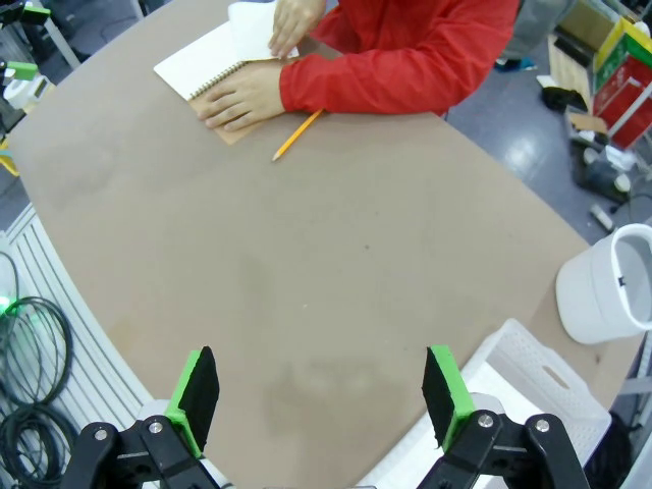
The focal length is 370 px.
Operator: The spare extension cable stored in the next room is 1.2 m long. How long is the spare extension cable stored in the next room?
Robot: The spare extension cable is 1.2 m long.
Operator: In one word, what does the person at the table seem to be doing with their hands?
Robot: Paging
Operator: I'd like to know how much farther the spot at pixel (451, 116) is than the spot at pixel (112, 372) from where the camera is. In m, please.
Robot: 1.079
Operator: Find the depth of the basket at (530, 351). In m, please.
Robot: 0.382
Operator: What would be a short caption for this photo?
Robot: Person with notebook at a robot's table
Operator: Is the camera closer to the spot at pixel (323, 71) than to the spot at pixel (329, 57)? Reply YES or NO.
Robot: YES
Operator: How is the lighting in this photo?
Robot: The lighting is bright and fairly even across the table.
